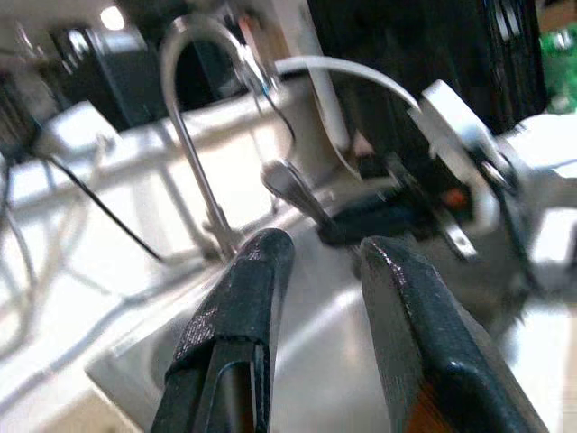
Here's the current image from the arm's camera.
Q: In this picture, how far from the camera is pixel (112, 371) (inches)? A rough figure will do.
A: 16 inches
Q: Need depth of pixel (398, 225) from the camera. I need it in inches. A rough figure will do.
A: 10 inches
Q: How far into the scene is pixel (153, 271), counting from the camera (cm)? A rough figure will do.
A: 58 centimeters
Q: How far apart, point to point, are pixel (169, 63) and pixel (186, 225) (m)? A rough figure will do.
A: 0.26 meters
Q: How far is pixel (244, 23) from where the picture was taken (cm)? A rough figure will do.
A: 73 centimeters
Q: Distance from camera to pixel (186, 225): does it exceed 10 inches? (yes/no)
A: Yes
